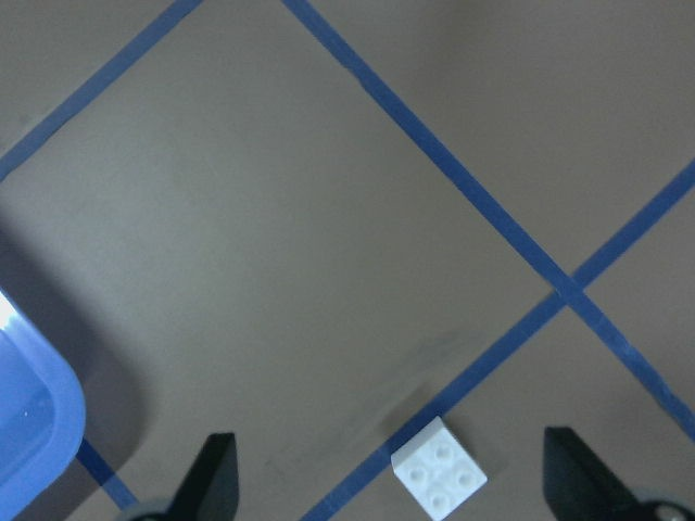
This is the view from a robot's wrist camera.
Question: fingertips—the blue tray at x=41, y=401 distance, in centimetres? Round it. Digits only.
Answer: 20

